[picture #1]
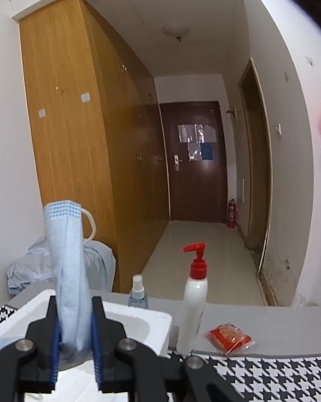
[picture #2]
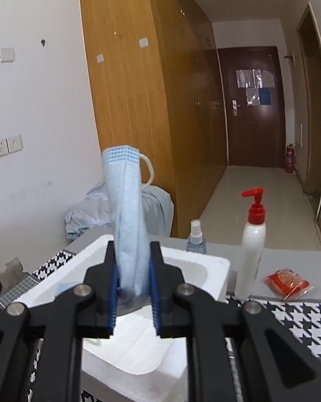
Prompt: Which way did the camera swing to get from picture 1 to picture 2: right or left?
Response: left

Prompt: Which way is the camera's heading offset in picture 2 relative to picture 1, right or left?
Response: left

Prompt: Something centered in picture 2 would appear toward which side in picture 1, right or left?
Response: left

